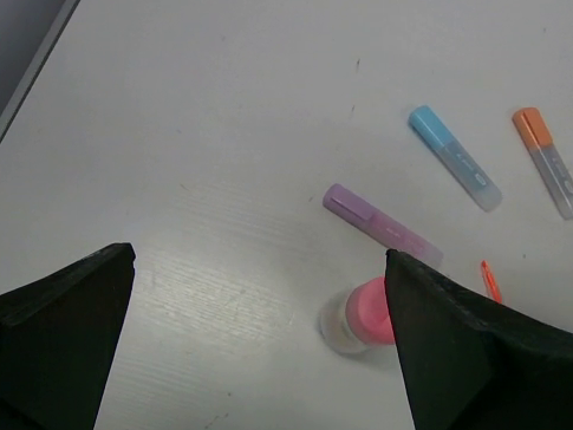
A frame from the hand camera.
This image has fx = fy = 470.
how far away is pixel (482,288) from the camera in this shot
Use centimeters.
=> Depth: 42.1 centimeters.
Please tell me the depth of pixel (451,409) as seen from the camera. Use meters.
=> Looks like 0.093 meters.
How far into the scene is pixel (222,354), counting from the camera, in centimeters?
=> Its depth is about 38.3 centimeters.
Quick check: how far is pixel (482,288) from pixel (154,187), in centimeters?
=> Looks like 31.1 centimeters.
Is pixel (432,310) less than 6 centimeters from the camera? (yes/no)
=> No
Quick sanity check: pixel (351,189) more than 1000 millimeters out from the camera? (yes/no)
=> No
